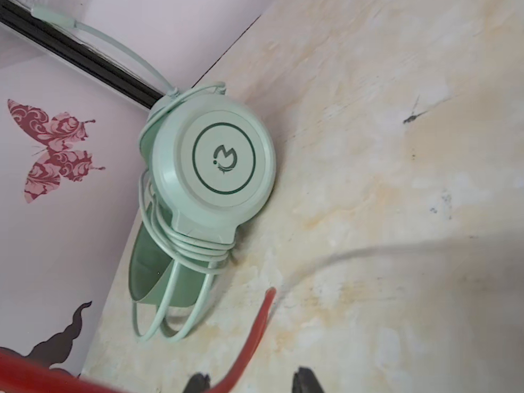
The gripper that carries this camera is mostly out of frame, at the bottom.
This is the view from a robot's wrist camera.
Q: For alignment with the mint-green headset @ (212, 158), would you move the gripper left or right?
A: left
